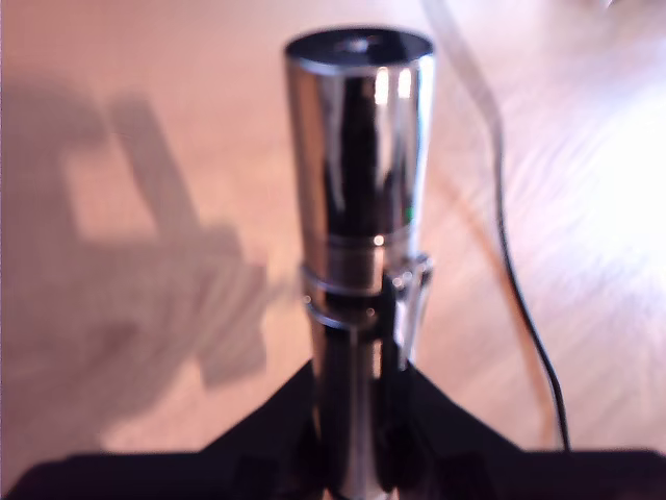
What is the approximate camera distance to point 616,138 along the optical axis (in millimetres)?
369

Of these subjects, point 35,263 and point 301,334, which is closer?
point 35,263

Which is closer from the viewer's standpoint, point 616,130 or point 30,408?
point 30,408

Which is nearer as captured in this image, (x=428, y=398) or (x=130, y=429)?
(x=428, y=398)

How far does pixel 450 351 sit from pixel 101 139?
0.20 metres

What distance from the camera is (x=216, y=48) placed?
0.709ft

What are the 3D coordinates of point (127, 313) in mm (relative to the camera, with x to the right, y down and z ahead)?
(-84, 21, 182)

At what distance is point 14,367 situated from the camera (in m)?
0.16

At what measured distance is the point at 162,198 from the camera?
0.638ft

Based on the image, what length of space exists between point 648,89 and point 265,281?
0.38m

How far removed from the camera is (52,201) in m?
0.17

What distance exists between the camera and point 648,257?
0.37 metres

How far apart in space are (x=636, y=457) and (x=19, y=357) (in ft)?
0.60

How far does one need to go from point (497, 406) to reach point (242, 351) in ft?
0.52

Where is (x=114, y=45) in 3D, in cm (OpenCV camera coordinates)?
(-9.5, -8.8, 19.4)

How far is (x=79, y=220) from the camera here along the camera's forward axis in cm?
17.8

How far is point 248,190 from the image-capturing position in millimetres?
213
